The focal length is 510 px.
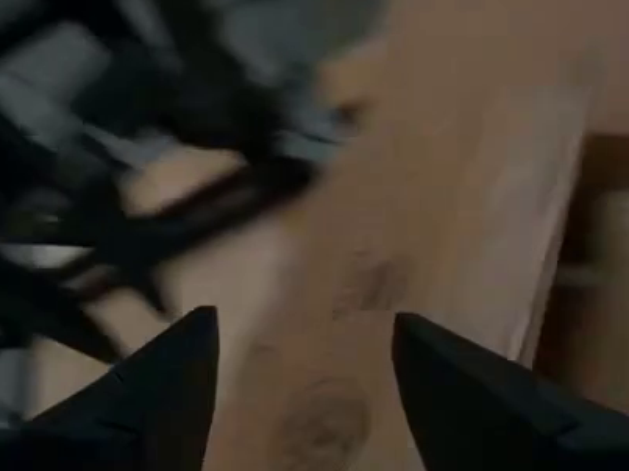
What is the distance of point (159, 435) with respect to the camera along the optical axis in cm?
6.3

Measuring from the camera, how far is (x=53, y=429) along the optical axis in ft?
0.178

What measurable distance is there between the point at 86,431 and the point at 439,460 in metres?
0.059

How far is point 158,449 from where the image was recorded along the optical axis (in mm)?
63

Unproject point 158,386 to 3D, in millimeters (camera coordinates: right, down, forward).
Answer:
(-22, 21, 68)

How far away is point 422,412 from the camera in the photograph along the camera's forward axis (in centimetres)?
9.4

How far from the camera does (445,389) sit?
0.279ft

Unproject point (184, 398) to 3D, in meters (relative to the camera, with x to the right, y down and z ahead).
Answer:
(-0.020, 0.025, 0.075)

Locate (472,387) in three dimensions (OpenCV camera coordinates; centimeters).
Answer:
(2.3, 2.3, 7.7)

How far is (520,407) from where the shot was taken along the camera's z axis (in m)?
0.068

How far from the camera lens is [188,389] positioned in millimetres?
77

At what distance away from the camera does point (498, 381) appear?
3.00 inches

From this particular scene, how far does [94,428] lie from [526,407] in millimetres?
54

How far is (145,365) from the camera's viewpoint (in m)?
0.074
